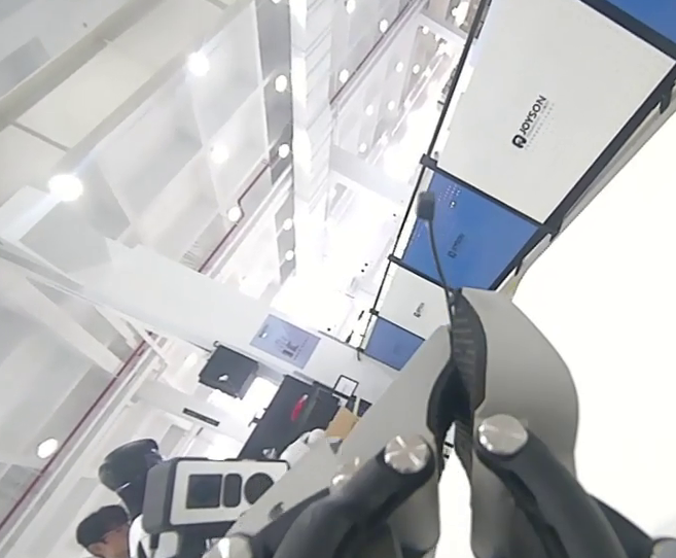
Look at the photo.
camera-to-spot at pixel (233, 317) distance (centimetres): 626
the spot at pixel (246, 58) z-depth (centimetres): 844
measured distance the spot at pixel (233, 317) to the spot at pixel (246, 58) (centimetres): 452
